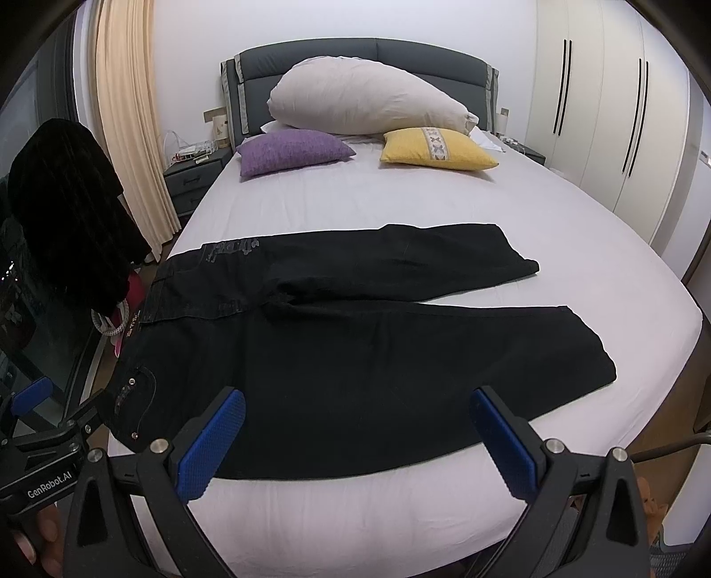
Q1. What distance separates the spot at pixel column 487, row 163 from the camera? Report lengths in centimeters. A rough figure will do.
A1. approximately 88 cm

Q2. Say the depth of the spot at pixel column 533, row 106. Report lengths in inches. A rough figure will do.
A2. approximately 74 in

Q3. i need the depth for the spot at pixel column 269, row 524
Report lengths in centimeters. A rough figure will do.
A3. approximately 20 cm

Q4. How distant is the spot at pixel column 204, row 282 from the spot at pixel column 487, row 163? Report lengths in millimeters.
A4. approximately 1038 mm

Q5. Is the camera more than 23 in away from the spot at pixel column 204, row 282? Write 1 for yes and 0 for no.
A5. 0

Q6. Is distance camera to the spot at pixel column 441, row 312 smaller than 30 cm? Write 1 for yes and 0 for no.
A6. 0

